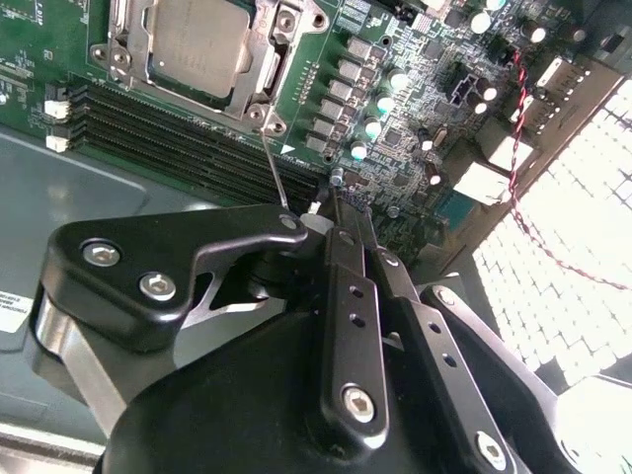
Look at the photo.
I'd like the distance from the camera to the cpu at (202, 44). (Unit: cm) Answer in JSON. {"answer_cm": 18}
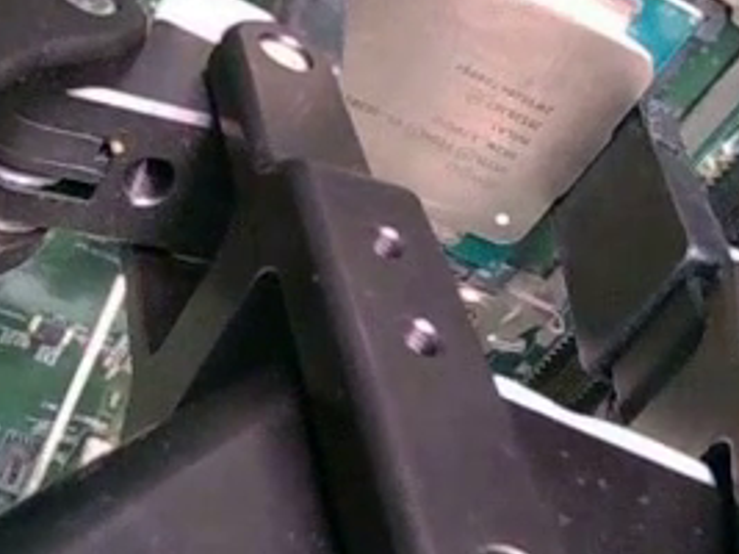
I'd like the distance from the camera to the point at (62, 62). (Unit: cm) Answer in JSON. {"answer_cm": 9}
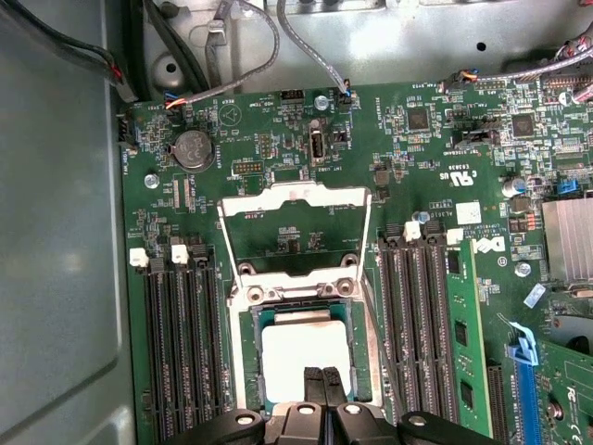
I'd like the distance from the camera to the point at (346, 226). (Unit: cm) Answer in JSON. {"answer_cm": 20}
